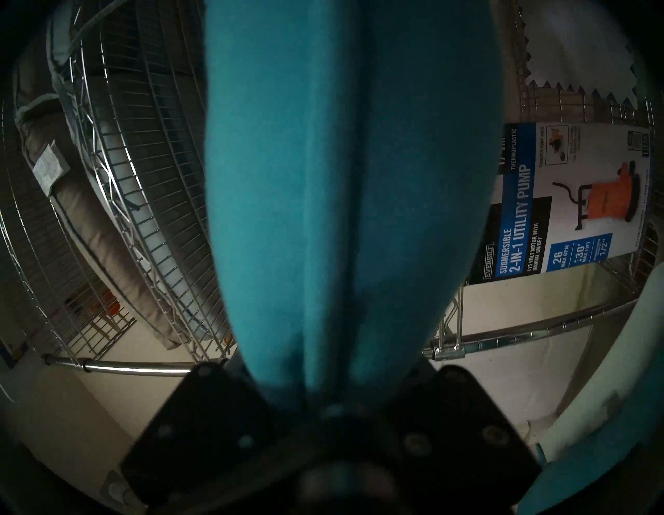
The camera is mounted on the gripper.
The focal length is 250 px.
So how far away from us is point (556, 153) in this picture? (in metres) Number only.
0.24
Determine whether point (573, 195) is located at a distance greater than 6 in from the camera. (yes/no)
Yes
